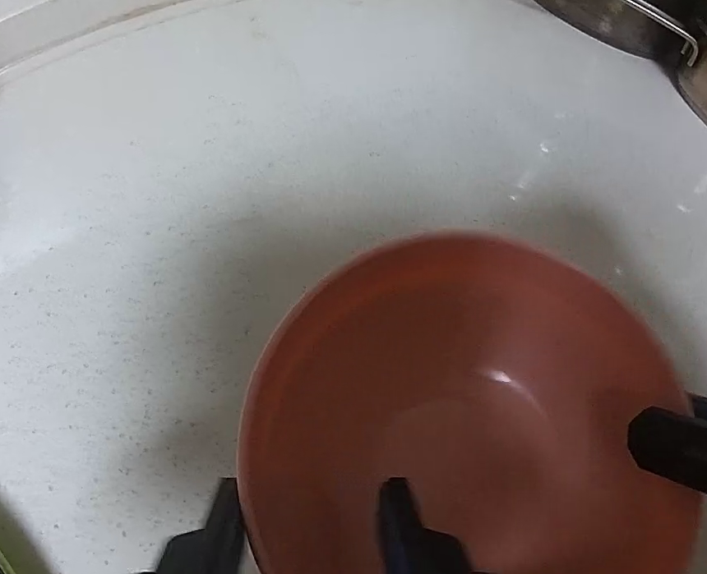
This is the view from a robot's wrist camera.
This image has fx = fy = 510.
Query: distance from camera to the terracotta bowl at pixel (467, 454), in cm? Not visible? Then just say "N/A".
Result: 14.8
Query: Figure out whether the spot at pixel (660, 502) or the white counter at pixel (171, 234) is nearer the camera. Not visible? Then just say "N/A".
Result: spot at pixel (660, 502)
